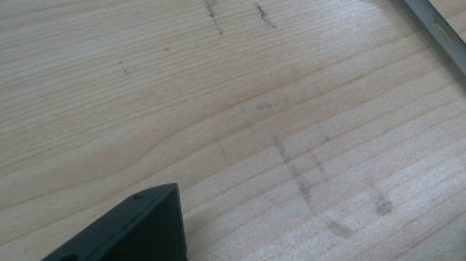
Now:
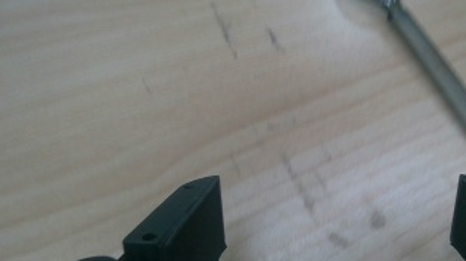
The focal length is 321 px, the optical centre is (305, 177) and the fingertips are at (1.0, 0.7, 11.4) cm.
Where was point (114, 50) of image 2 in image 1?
[89, 31]
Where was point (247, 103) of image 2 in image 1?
[234, 82]
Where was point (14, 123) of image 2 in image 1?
out of view
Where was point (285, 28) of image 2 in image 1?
[275, 3]
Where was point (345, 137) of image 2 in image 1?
[344, 116]
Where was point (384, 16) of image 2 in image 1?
out of view
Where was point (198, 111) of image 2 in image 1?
[180, 91]
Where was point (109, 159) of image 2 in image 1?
[81, 147]
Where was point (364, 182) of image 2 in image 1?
[367, 163]
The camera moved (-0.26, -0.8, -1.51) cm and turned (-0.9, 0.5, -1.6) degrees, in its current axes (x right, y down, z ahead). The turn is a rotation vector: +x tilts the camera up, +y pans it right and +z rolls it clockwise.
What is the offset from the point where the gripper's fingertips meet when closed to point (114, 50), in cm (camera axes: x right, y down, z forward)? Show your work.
In image 1: (89, 31)
Lens distortion: small
With the camera's turn undone = (89, 31) rotated by (0.9, -0.5, 1.6) degrees = (88, 18)
Shift in y = 18 - 50 = -32 px
Pixels from centre = 18 - 177 = -159 px
Depth = (focal length × move down - pixels from centre × move ahead) / shift = (321 × (-0.8) - (-159) × (-1.51)) / (-32) = (-256.8 - 240.09) / (-32) = -496.89 / (-32) = 15.5 cm
Right of the camera = (x - centre x) × depth / focal length = (114 - 305) × 15.5 / 321 = -9.2 cm
Down from the camera = (y - centre y) × depth / focal length = (50 - 177) × 15.5 / 321 = -6.1 cm
From the fingertips = (right, down, depth) - fingertips = (-9.2, -6.1, 15.5) - (1.0, 0.7, 11.4) = (-10.2, -6.8, 4.1) cm
If I closed now, would that point be between the fingertips? no
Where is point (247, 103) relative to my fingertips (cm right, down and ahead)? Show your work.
In image 1: (234, 82)
Lens distortion: small
With the camera's turn undone = (234, 82) rotated by (0.9, -0.5, 1.6) degrees = (233, 74)
Shift in y = 74 - 103 = -29 px
Pixels from centre = 74 - 177 = -103 px
Depth = (focal length × move down - pixels from centre × move ahead) / shift = (321 × (-0.8) - (-103) × (-1.51)) / (-29) = (-256.8 - 155.53) / (-29) = -412.33 / (-29) = 14.2 cm
Right of the camera = (x - centre x) × depth / focal length = (247 - 305) × 14.2 / 321 = -2.6 cm
Down from the camera = (y - centre y) × depth / focal length = (103 - 177) × 14.2 / 321 = -3.3 cm
From the fingertips = (right, down, depth) - fingertips = (-2.6, -3.3, 14.2) - (1.0, 0.7, 11.4) = (-3.6, -4.0, 2.8) cm
If I closed now, would that point be between the fingertips? no
